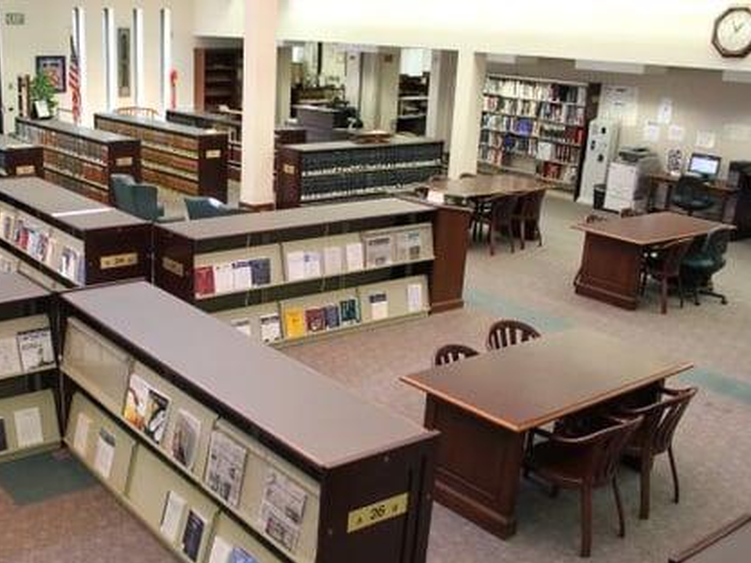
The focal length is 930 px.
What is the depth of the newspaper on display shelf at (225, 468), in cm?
438.7
